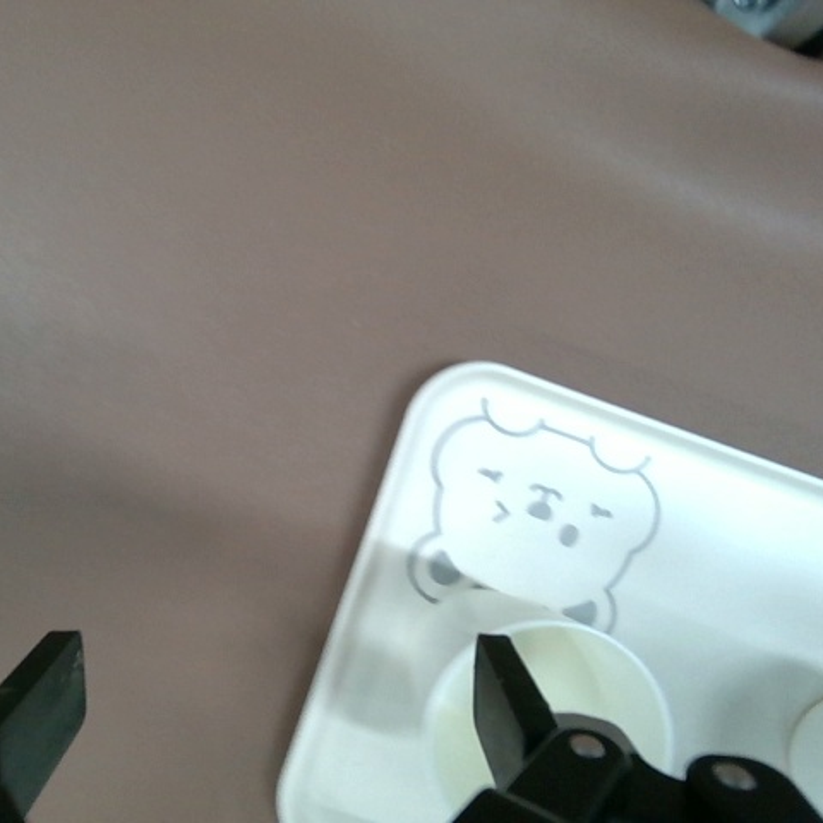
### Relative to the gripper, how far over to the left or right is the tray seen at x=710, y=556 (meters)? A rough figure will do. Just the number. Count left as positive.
-0.18

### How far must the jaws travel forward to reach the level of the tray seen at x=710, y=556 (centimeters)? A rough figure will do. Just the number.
12

